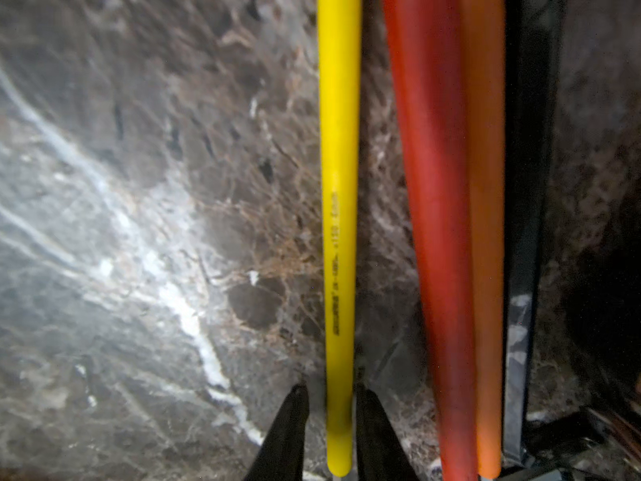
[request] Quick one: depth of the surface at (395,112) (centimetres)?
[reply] 6.6
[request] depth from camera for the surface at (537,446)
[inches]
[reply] 4.6
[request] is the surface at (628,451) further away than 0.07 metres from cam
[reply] Yes.
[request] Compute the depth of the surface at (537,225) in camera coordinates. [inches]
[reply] 2.8
